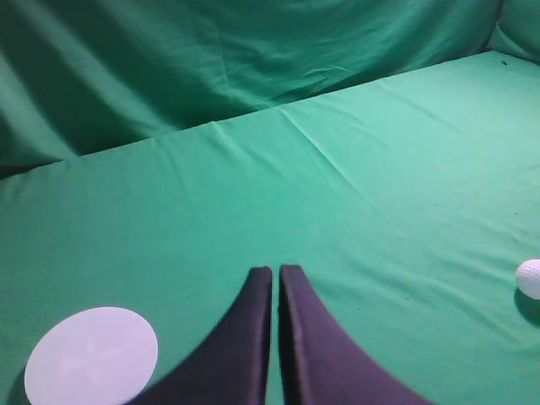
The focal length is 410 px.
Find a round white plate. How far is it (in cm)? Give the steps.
Pixel: (96, 359)
Edges: (29, 356), (157, 356)
Span in the image = 157 − 29 = 128 px
Real span ≈ 11.8 cm
Depth = focal length × real span / span in the image = 410 × 11.8 / 128 = 37.8 cm
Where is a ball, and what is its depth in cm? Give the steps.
Pixel: (527, 274)
Edges: (528, 260), (528, 296)
Span in the image = 296 − 260 = 36 px
Real span ≈ 3.5 cm
Depth = focal length × real span / span in the image = 410 × 3.5 / 36 = 39.9 cm
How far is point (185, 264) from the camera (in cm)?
49.8
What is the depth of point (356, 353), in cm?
7.6
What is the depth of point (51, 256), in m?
0.524
